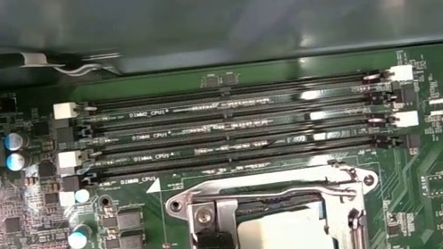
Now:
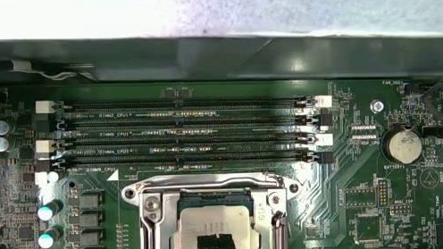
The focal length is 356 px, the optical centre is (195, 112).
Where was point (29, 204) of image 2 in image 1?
[56, 231]
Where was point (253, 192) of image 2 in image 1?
[322, 190]
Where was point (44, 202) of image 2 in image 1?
[74, 226]
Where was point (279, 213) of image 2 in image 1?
[354, 212]
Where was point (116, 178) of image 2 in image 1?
[157, 188]
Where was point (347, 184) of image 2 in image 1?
[430, 169]
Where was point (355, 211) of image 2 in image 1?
[441, 201]
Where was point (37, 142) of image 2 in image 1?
[60, 154]
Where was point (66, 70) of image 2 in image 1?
[87, 63]
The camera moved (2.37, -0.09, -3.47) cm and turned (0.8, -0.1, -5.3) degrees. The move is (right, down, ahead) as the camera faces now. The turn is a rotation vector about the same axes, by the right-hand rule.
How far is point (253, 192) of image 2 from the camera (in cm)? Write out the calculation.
In image 1: (322, 190)
Lens distortion: small
Corrected for the turn = (322, 190) rotated by (-0.8, 0.1, 5.3) degrees = (315, 207)
Shift in x = 315 - 253 = 62 px
Pixels from centre = 315 - 195 = 120 px
Depth = (focal length * move right - pixels from centre * move ahead) / shift = (356 * 2.37 - 120 * (-3.47)) / 62 = (843.72 - (-416.4)) / 62 = 1260.12 / 62 = 20.3 cm
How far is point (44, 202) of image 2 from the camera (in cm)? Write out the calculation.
In image 1: (74, 226)
Lens distortion: small
Corrected for the turn = (74, 226) rotated by (-0.8, 0.1, 5.3) degrees = (64, 220)
Shift in x = 64 - 44 = 20 px
Pixels from centre = 64 - 195 = -131 px
Depth = (focal length * move right - pixels from centre * move ahead) / shift = (356 * 2.37 - (-131) * (-3.47)) / 20 = (843.72 - 454.57) / 20 = 389.15 / 20 = 19.5 cm
